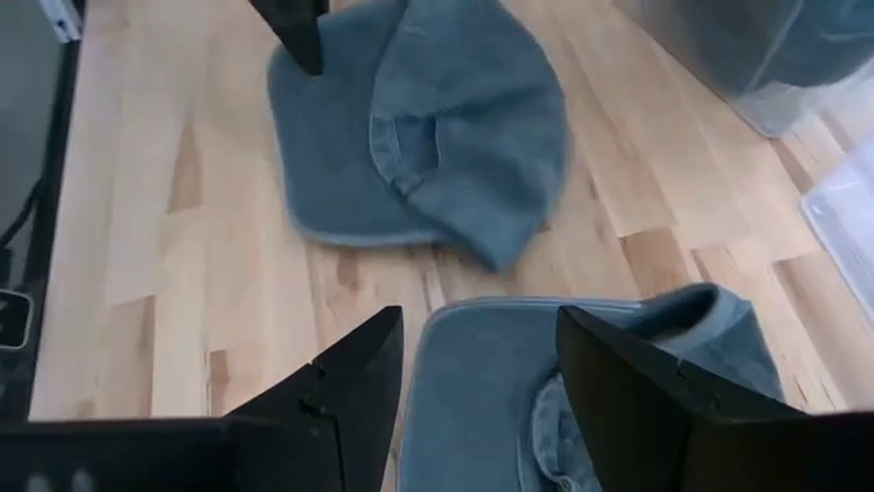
If I draw an arrow from the gripper to the brim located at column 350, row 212, does it point right or left? Format: JSON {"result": "left"}
To close the horizontal gap between the brim and the gripper by moving only the gripper, should it be shifted right or left? Format: JSON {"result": "left"}
